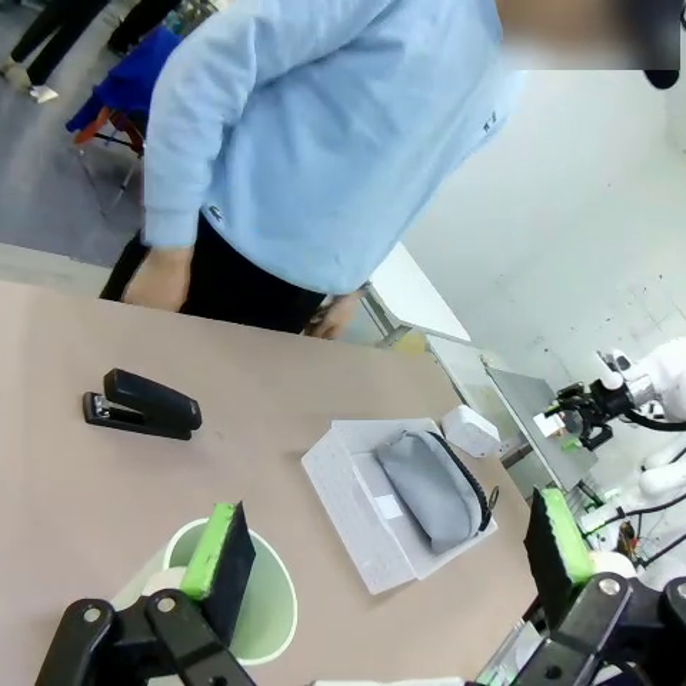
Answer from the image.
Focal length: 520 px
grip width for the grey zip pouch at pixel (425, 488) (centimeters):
10.4
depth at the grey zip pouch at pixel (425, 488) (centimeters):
74.0
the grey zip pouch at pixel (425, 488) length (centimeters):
18.9
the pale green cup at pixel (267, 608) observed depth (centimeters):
28.8
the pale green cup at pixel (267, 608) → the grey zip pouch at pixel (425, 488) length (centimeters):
48.1
